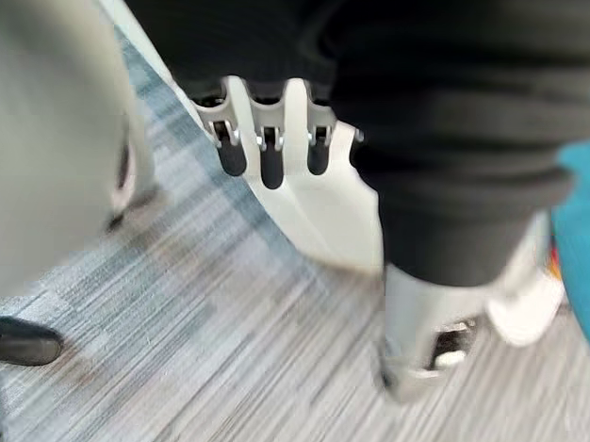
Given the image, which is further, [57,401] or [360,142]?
[57,401]

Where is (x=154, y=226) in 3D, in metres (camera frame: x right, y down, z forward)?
(-0.283, 0.012, 0.587)

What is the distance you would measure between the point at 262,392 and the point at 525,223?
0.786m

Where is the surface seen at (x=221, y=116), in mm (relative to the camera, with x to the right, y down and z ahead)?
(-34, -49, 137)

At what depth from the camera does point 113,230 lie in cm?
55.4

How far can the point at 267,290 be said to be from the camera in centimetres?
71.0

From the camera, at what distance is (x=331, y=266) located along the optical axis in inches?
32.30

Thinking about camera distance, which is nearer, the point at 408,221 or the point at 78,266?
the point at 408,221

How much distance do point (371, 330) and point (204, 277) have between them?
583mm

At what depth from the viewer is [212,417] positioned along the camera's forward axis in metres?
0.639

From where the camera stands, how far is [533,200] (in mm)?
53

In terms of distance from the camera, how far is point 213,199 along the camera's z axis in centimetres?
64.7

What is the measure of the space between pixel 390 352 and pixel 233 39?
0.090 meters

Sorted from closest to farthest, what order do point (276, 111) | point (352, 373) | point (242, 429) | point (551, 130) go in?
point (551, 130)
point (276, 111)
point (242, 429)
point (352, 373)

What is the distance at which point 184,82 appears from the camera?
90 mm

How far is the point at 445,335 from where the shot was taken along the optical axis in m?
0.073

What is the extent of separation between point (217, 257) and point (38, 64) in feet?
1.696

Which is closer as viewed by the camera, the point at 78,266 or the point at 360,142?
the point at 360,142

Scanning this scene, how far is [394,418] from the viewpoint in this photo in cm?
99.5

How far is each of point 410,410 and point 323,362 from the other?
0.524 m

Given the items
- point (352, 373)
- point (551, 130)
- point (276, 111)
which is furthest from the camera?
point (352, 373)

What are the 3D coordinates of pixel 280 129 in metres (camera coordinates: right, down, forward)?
(-0.007, -0.049, 0.154)

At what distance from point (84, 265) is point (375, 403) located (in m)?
0.935
